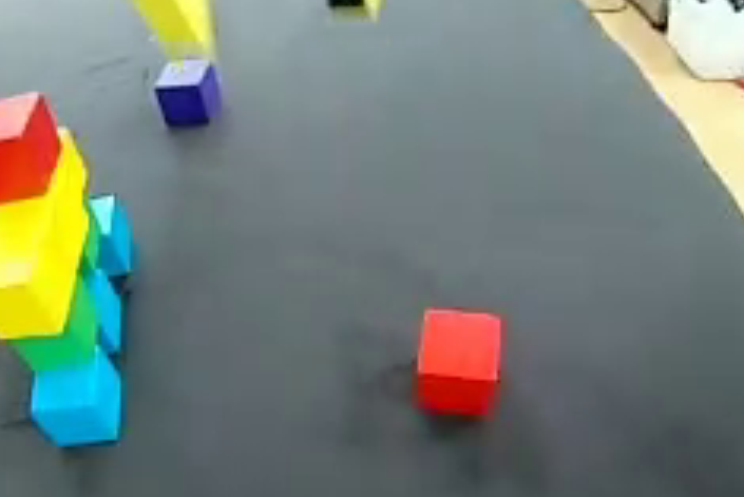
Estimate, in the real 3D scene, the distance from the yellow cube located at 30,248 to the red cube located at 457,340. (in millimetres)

~166 millimetres

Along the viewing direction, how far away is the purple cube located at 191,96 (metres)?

~0.386 metres

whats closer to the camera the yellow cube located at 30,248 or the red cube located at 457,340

The yellow cube

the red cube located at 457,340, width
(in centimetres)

~3.0 centimetres

